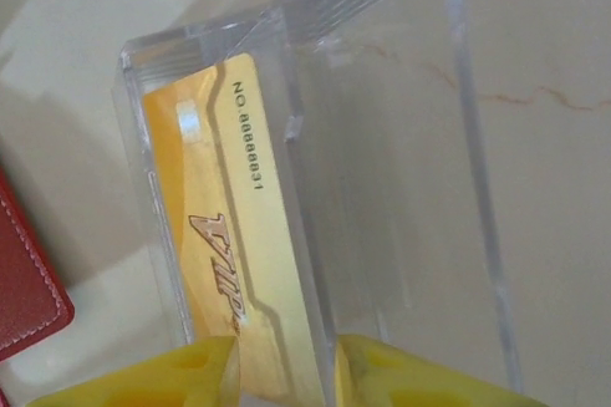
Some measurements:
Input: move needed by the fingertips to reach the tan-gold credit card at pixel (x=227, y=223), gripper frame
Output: Go 1.4 centimetres left, 1.4 centimetres up and 2.8 centimetres forward.
